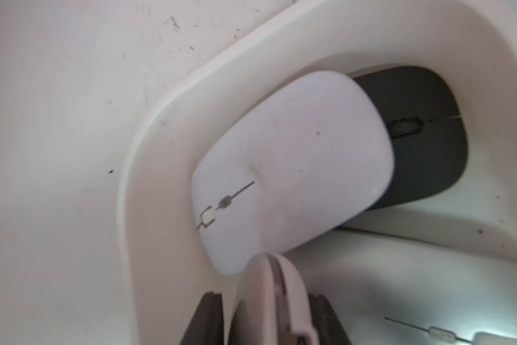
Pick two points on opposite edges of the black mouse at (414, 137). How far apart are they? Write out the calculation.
Actual size ≈ 5.4 cm
Endpoints: (406, 66), (421, 198)
Size in the image = √((421 - 406)² + (198 - 66)²) = 133 px
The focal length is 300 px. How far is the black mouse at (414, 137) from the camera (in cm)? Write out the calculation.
Distance = focal length · actual size / size in the image = 300 · 5.4 / 133 = 12.2 cm
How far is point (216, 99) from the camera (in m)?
0.139
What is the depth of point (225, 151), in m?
0.144
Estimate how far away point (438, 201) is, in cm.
13.5
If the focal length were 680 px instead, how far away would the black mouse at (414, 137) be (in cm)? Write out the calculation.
Distance = focal length · actual size / size in the image = 680 · 5.4 / 133 = 27.6 cm
